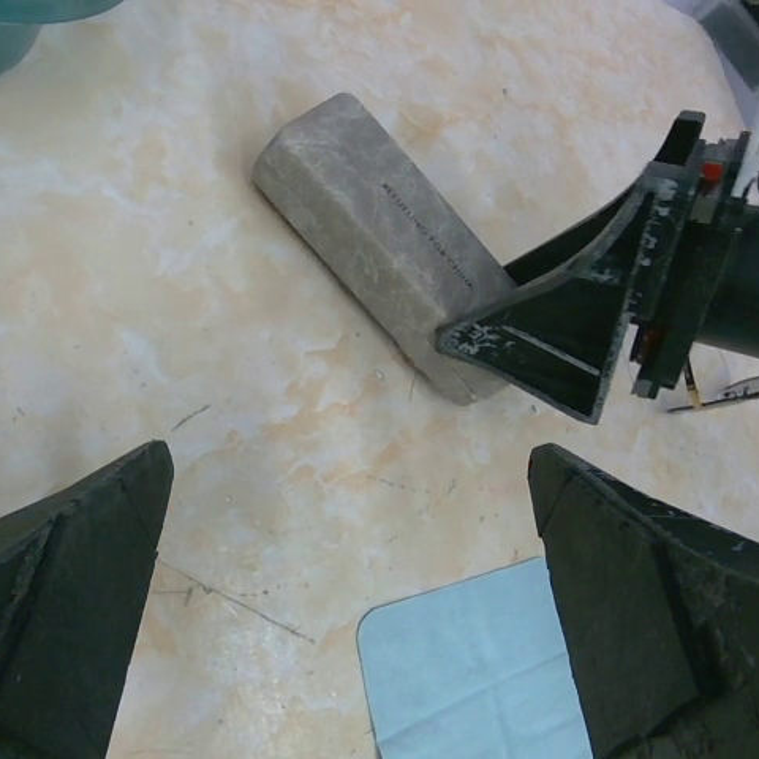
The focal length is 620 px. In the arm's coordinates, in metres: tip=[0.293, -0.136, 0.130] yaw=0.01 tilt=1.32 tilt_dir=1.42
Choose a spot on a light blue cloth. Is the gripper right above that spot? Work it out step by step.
Light blue cloth: at (467, 664)
Where the gripper would land: (201, 530)
Error right in the picture ≈ 0.137 m
Error up in the picture ≈ -0.050 m
Picture right, in the arm's axes = (cos(yaw), sin(yaw)) = (cos(0.01), sin(0.01)) = (1.000, 0.010)
Picture up, in the arm's axes = (-sin(yaw), cos(yaw)) = (-0.010, 1.000)
Move = error right × picture right + error up × picture up = 0.137 × (1.000, 0.010) + (-0.050) × (-0.010, 1.000) = (0.138, -0.049) m
New position = tip + move = (0.293, -0.136) + (0.138, -0.049) = (0.431, -0.185) m
Distance to move = √(0.138² + (-0.049)²) = 0.146 m
Lined up (within 0.02 m)? 0.146 ≥ 0.02, so no
